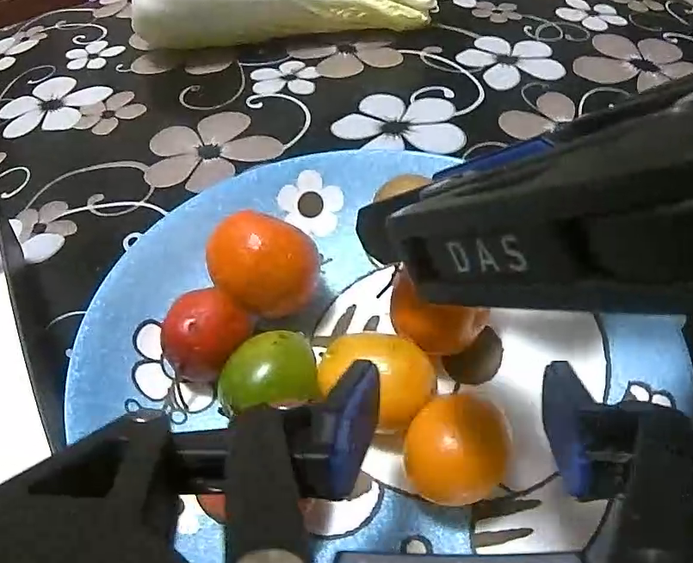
**Question:** Distance of pixel <208, 208> from the lens? Use a full sentence.
**Answer:** By my estimate, pixel <208, 208> is 24.9 cm from the camera.

**Question:** Compute the depth of pixel <634, 73> in camera coordinates. Use a full sentence.
**Answer:** Relative to the camera, pixel <634, 73> sits at a depth of 38.3 cm.

**Question:** How far does pixel <634, 73> sit from pixel <137, 336>? Use a full sentence.
**Answer:** The vector from pixel <137, 336> to pixel <634, 73> has a length of 34.9 cm.

